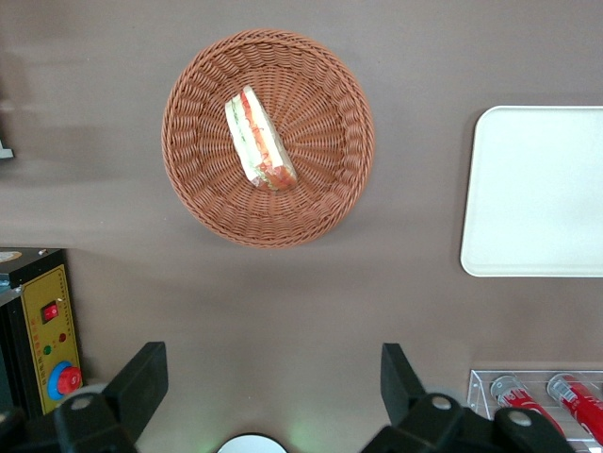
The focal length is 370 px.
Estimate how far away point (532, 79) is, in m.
0.528
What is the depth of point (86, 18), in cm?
51.5
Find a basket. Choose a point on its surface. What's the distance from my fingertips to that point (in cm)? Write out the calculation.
Where the fingertips would meet: pixel (276, 348), depth ≈ 16.3 cm
Basket: pixel (320, 189), depth ≈ 55.8 cm
Ahead = object depth - fingertip depth = 55.8 - 16.3 = 39.5 cm
Right of the fingertips ≈ 3.8 cm
Down from the fingertips ≈ -11.7 cm
Total distance = √(ahead² + right² + down²) = √(39.5² + 3.8² + (-11.7)²) = 41.4 cm
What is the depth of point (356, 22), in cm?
51.3
